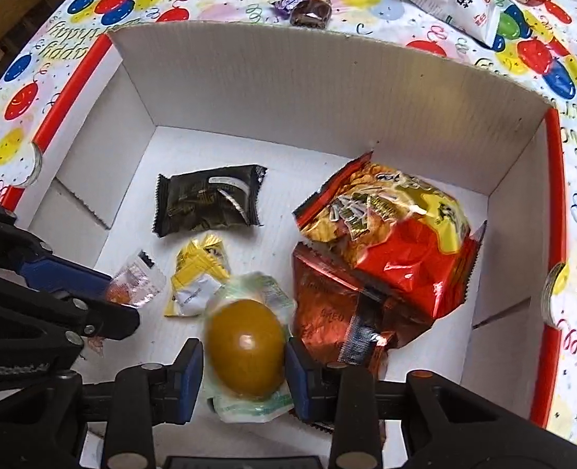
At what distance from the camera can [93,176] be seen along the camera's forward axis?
0.240 meters

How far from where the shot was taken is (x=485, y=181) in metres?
0.253

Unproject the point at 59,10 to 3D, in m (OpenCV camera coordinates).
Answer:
(-0.306, -0.323, 0.411)

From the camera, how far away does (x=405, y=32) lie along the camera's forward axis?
33.7 cm

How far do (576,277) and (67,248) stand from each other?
0.371 meters

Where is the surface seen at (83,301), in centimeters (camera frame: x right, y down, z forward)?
(-8.4, 2.7, 14.4)

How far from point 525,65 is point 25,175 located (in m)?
0.504

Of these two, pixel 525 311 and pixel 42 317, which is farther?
pixel 525 311

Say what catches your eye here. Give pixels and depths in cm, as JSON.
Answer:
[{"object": "white corrugated box", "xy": [299, 80], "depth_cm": 22.7}, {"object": "glossy brown egg-shaped snack", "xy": [244, 346], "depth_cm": 13.9}]

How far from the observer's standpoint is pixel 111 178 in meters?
0.263

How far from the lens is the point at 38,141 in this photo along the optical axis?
18.3cm

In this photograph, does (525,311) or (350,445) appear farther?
(525,311)

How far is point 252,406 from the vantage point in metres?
0.145

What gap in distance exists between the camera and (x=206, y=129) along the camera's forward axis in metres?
0.298

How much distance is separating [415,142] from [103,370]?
26.0 centimetres

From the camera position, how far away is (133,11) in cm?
38.4

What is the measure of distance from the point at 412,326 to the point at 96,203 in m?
0.219

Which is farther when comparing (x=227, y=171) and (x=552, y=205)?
(x=227, y=171)
